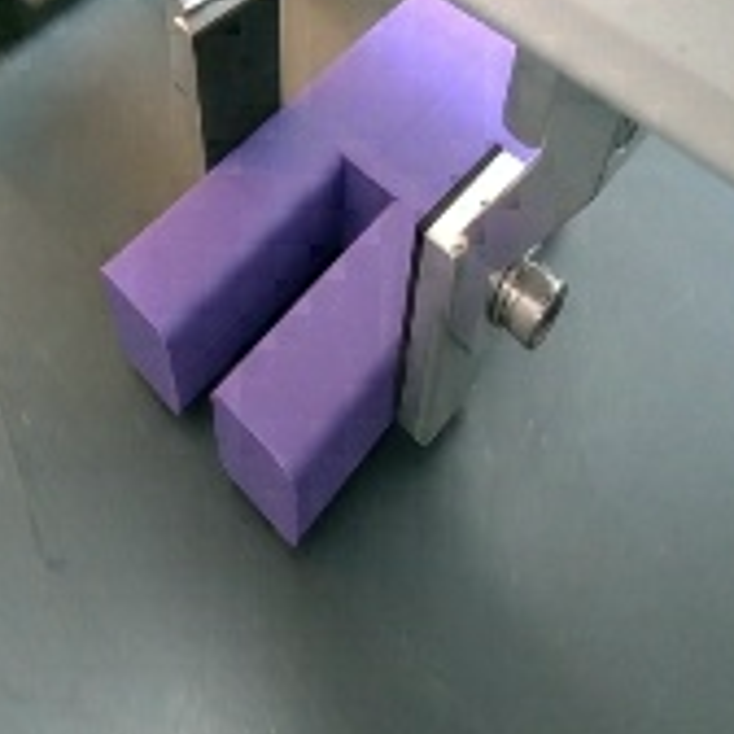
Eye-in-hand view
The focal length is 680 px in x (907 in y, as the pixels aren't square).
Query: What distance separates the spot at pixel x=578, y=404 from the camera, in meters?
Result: 0.152 m
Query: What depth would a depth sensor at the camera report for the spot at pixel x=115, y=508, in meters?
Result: 0.131 m
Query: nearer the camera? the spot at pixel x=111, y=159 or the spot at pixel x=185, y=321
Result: the spot at pixel x=185, y=321
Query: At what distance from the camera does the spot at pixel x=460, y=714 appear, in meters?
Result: 0.119 m
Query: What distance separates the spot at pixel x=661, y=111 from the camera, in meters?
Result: 0.070 m
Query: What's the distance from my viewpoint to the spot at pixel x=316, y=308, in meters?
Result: 0.132 m
